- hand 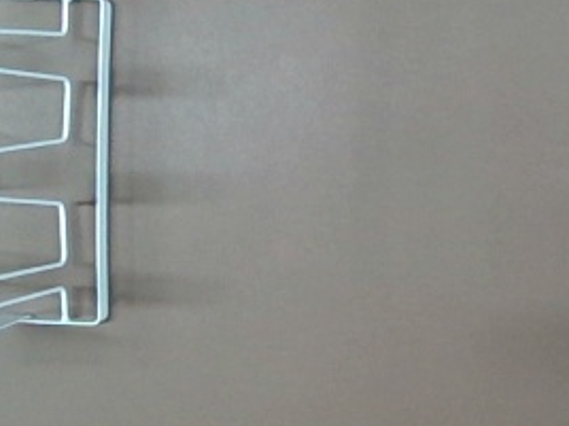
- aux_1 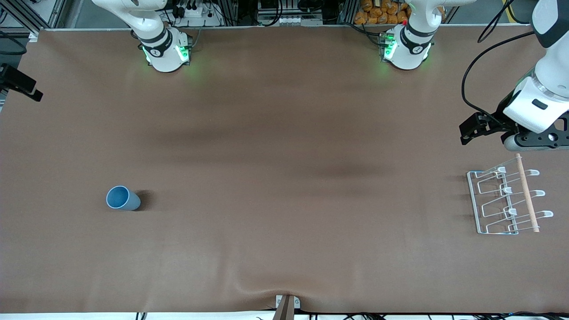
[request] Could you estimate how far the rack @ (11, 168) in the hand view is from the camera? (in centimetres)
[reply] 61.5 cm
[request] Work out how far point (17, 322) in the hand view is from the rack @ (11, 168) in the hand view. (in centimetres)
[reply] 11.1 cm
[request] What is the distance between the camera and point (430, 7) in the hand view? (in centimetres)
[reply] 55.0 cm
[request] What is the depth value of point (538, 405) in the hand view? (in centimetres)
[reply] 55.4 cm
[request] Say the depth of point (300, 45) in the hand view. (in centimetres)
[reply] 56.9 cm
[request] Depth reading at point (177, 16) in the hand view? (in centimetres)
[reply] 58.4 cm
